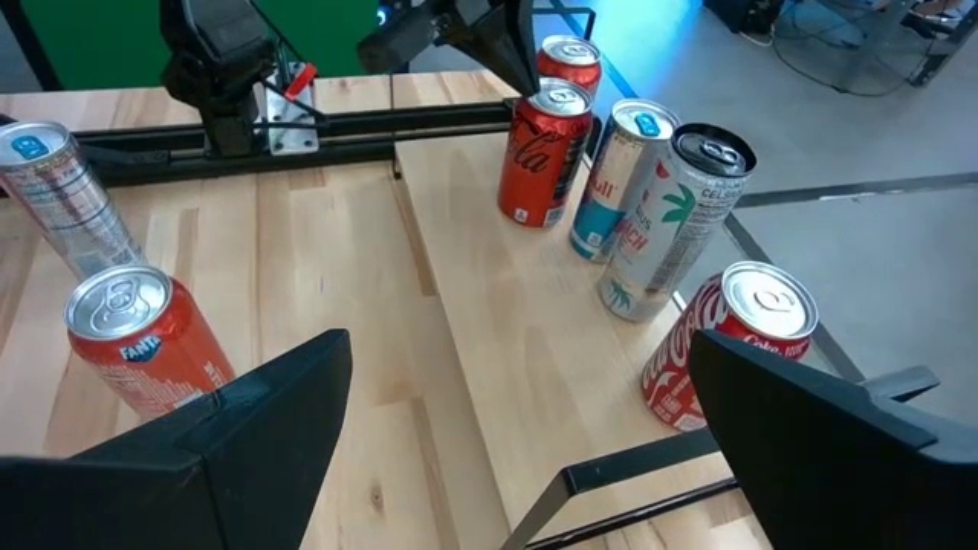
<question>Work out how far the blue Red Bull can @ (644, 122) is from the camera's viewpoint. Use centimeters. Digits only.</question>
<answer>35.8</answer>
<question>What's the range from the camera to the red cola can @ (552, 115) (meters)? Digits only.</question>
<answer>0.374</answer>
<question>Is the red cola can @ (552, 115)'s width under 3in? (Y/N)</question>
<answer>Y.</answer>
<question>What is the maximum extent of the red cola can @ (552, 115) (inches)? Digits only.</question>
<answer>4.9</answer>
